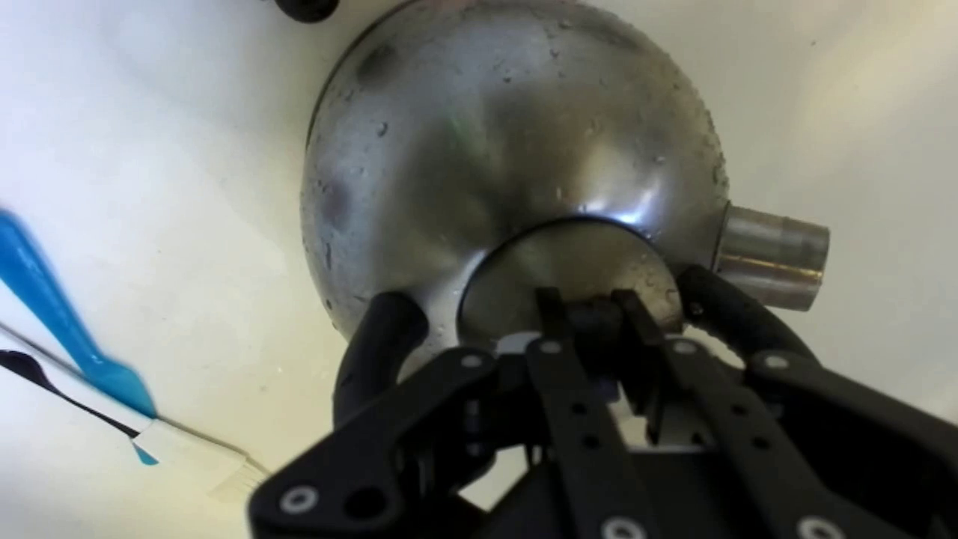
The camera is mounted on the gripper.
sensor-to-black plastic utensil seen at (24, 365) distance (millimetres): 292
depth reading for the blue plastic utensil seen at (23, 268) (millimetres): 271
